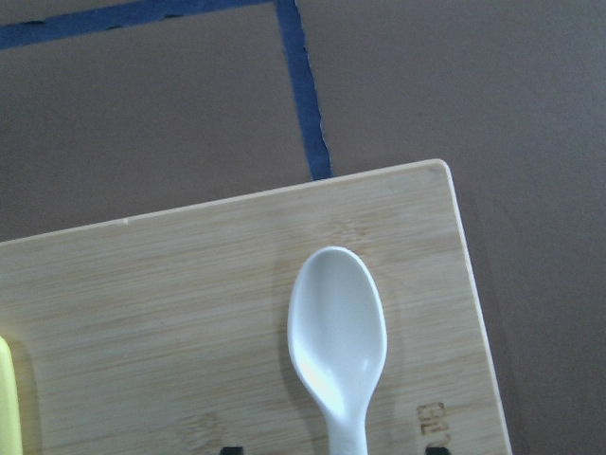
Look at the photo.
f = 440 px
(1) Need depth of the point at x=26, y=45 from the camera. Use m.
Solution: 0.176 metres.
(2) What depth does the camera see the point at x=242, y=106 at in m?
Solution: 0.177 metres.
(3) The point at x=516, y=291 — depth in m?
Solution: 0.176 metres.
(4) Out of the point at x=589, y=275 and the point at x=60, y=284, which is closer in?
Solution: The point at x=60, y=284.
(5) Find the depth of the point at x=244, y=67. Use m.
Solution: 0.178 metres.
